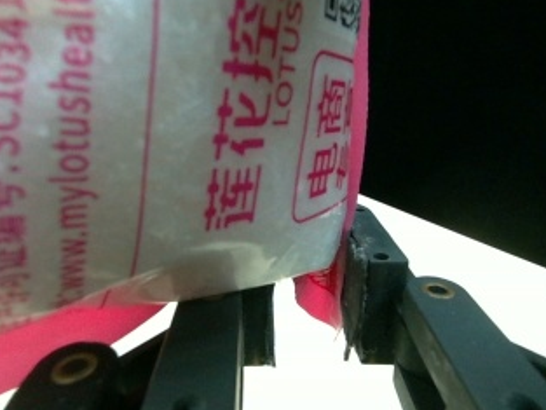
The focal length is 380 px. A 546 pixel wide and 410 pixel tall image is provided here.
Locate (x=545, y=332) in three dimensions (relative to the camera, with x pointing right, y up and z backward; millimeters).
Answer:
(169, -79, -234)

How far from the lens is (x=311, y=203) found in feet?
0.246

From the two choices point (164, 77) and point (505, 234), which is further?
point (505, 234)

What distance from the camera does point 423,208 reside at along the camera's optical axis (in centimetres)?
46.9

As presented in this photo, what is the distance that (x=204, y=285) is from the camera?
0.070m

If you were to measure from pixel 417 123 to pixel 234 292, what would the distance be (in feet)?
1.421

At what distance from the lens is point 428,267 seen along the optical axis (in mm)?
281

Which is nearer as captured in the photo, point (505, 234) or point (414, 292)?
point (414, 292)

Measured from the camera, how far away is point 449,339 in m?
0.060

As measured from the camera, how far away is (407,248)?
30.0cm

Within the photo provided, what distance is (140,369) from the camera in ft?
0.210

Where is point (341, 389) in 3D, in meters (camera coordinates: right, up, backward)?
(0.032, -0.087, -0.178)

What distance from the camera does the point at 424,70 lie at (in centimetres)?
43.4

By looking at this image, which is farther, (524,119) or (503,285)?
(524,119)

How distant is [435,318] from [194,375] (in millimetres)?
41

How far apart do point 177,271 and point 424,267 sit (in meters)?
0.253

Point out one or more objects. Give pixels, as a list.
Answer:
- bag (128,152)
